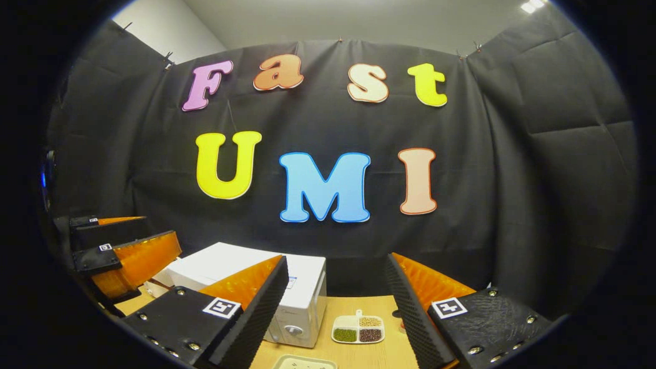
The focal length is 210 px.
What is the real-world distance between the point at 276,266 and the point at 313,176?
1.875 ft

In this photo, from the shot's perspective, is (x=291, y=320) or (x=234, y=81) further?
(x=234, y=81)

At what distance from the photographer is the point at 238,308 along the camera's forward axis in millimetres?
69

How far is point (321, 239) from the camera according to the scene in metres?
0.687

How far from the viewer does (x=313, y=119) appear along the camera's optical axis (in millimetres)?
694

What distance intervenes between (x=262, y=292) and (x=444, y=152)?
780 millimetres

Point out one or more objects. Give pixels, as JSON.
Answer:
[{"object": "divided dish", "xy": [358, 329]}]

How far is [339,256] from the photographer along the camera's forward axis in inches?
26.87

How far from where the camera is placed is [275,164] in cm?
69.4

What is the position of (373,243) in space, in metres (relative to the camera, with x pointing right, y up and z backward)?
(0.161, -0.244, -0.678)

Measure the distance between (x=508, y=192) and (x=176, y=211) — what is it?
1.331 meters

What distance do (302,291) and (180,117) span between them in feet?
3.052

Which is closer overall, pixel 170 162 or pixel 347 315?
pixel 347 315

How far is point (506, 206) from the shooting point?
18.83 inches

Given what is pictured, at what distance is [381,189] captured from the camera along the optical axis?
0.682m

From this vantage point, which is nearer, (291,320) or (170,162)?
(291,320)

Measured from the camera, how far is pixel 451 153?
2.160 ft

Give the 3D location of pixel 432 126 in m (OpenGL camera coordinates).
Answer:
(0.412, 0.256, -0.675)
